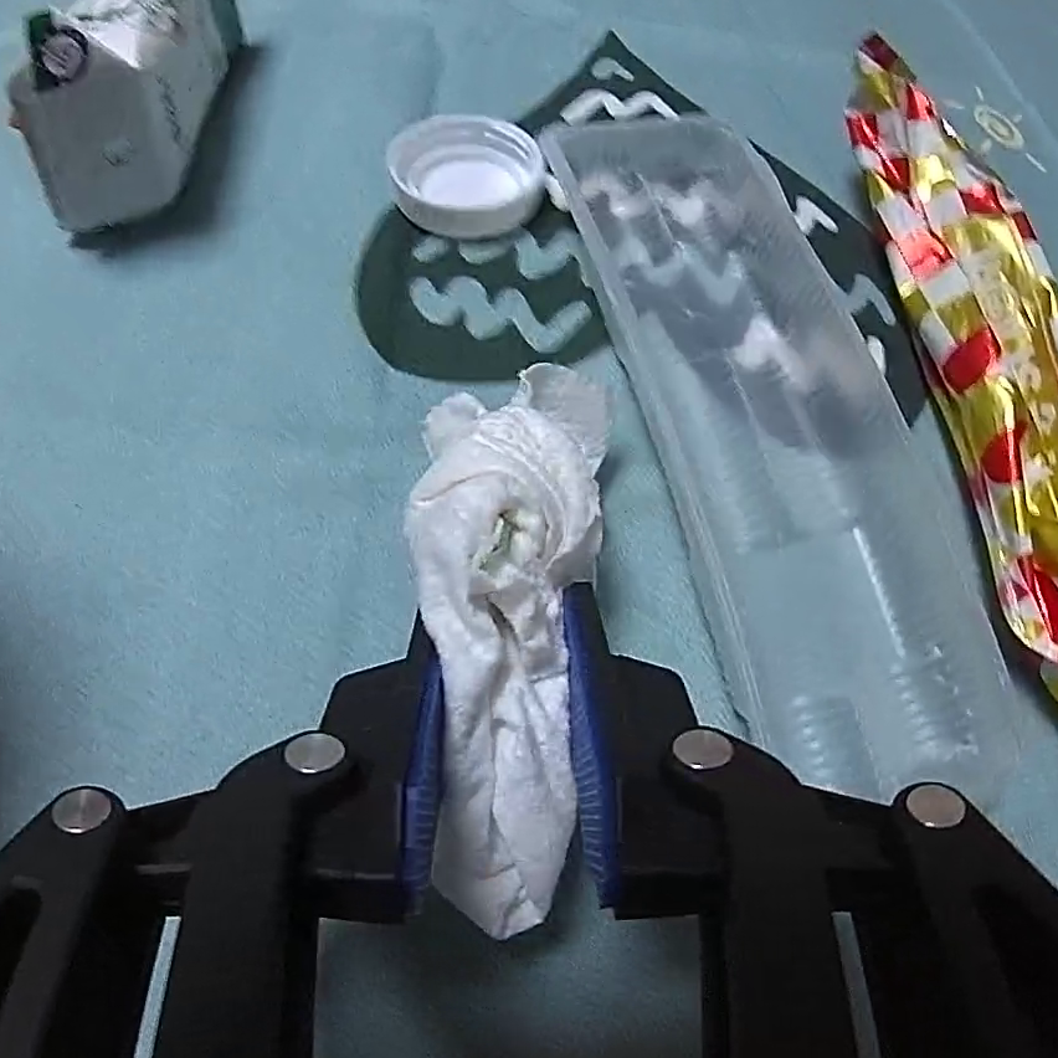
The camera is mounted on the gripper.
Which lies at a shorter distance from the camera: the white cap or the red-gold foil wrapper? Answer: the red-gold foil wrapper
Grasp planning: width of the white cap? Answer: 1.7 inches
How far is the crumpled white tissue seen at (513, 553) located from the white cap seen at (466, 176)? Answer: 4.8 inches
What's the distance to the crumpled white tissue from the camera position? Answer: 4.4 inches
